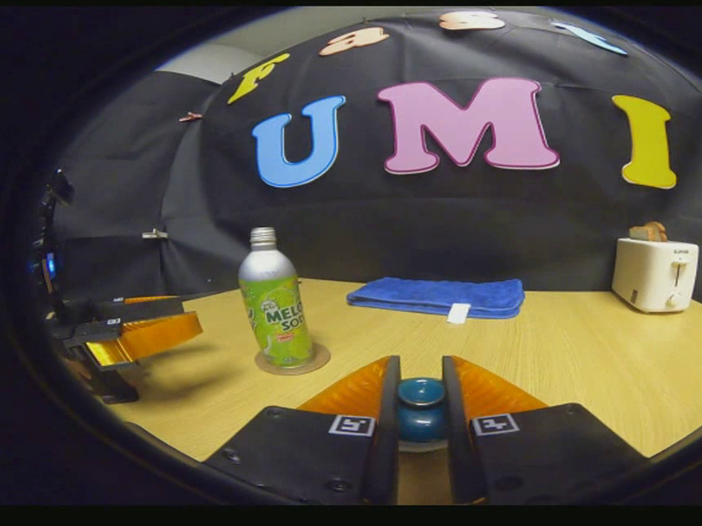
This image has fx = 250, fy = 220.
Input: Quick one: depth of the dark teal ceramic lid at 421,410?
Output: The distance between the lens and the dark teal ceramic lid at 421,410 is 0.088 m.
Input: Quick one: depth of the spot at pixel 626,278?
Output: The distance between the lens and the spot at pixel 626,278 is 0.223 m.
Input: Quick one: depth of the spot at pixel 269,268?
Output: The distance between the lens and the spot at pixel 269,268 is 0.239 m.
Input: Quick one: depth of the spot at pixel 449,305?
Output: The distance between the lens and the spot at pixel 449,305 is 0.411 m.
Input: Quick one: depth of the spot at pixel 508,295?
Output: The distance between the lens and the spot at pixel 508,295 is 0.405 m.
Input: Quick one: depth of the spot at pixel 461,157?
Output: The distance between the lens and the spot at pixel 461,157 is 0.420 m.
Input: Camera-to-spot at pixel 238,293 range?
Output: The depth of the spot at pixel 238,293 is 0.680 m.
